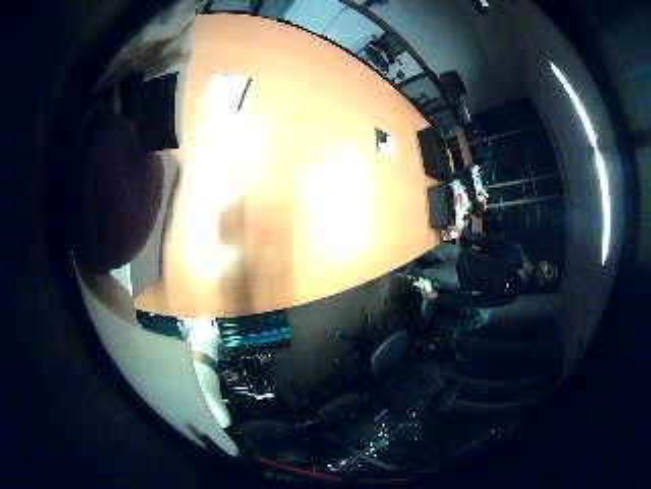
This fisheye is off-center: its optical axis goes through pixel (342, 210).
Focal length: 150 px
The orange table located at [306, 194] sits 0.491 m from the camera.
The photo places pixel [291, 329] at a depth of 1.021 m.
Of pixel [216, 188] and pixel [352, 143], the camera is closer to pixel [216, 188].
